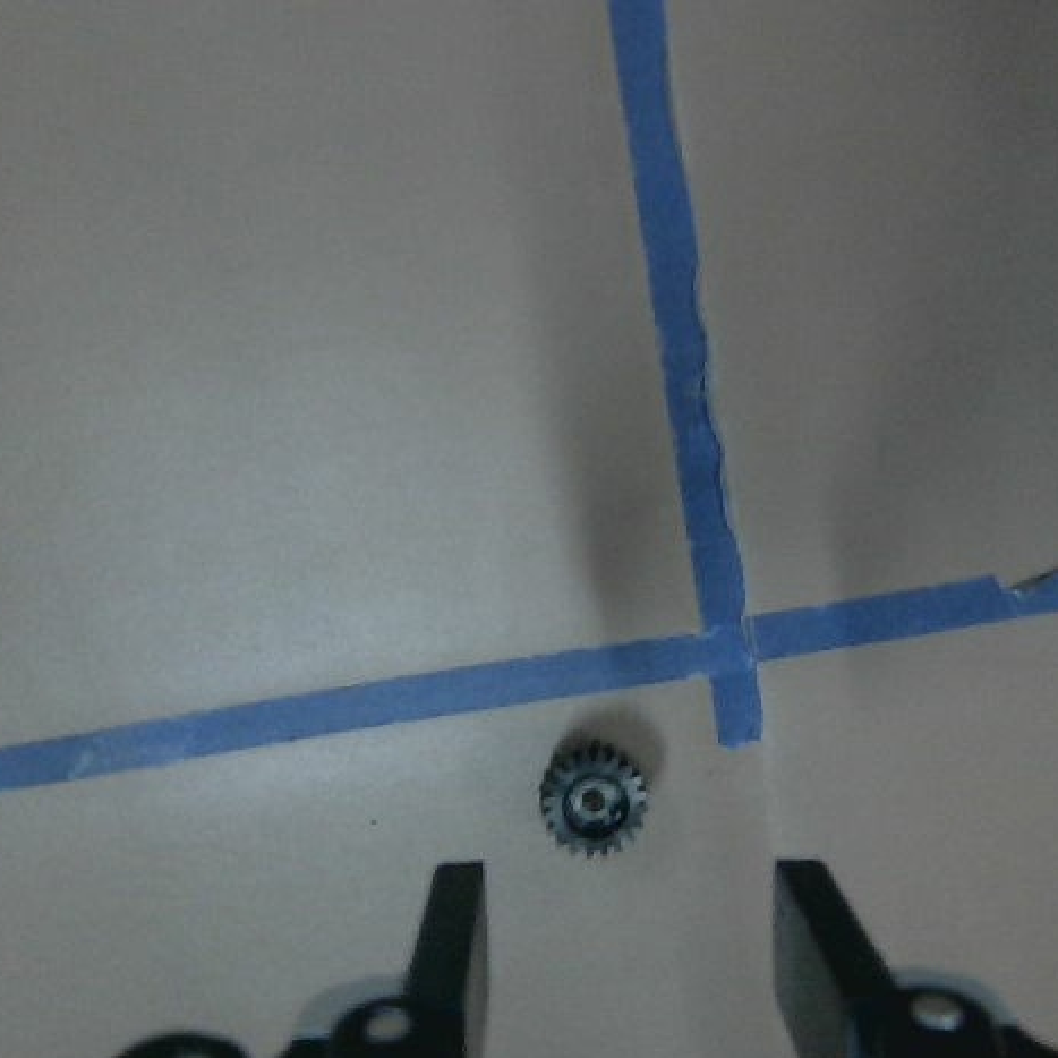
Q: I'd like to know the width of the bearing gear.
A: Probably around 0.9 in.
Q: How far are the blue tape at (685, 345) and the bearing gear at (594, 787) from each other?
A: Roughly 3.7 in in a straight line.
